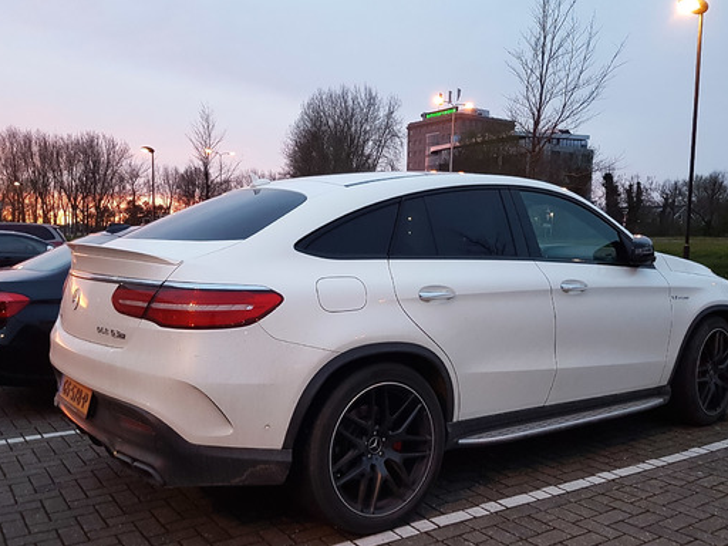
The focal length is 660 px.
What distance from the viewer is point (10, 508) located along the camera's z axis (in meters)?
3.58

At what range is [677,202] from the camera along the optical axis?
70476 mm

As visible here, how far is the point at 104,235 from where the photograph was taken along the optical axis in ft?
13.3

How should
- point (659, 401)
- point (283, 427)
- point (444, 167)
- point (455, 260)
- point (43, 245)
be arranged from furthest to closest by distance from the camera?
1. point (444, 167)
2. point (43, 245)
3. point (659, 401)
4. point (455, 260)
5. point (283, 427)

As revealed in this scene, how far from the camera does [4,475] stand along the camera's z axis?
4.06m

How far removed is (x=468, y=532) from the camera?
3.33 m

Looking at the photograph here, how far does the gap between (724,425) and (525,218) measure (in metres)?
2.68

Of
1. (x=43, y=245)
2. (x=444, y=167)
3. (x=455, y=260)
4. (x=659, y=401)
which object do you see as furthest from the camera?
(x=444, y=167)

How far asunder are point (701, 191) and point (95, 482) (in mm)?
76846

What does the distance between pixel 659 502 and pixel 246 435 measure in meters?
2.40

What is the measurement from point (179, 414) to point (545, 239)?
2.48 m

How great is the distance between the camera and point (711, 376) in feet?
16.7

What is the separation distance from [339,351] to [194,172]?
44.6 m

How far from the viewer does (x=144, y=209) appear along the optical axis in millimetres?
64677

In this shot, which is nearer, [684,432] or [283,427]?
[283,427]

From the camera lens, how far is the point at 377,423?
131 inches

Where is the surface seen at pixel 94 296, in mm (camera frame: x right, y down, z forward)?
(-1321, 115, 3276)

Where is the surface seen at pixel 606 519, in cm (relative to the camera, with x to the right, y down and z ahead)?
(128, 130, 349)

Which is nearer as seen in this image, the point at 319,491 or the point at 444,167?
the point at 319,491

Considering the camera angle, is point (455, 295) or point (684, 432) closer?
point (455, 295)

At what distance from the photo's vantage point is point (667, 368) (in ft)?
15.6

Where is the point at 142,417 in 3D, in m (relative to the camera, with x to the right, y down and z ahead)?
(-0.96, 0.63, 2.90)

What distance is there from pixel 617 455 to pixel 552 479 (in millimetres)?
748
